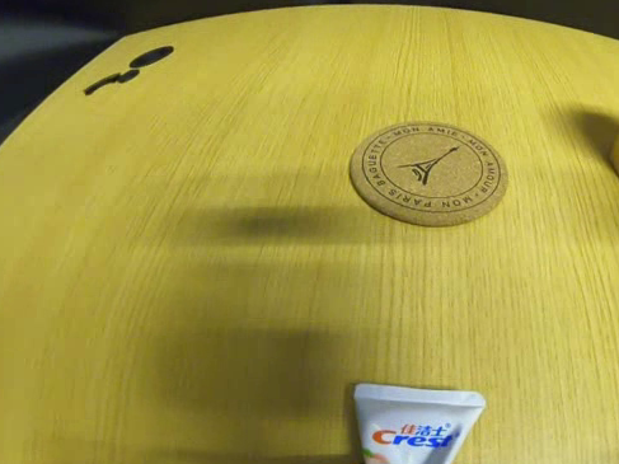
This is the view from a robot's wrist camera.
1. So is the spot at pixel <585, 191> further from the camera than 40 cm, would you say?
no
2. Tell me the distance from the camera to the spot at pixel <190, 320>. (in cm) A rough figure will do.
18
3. Need the closer of the spot at pixel <198, 73> and the spot at pixel <563, 294> to the camera.
spot at pixel <563, 294>
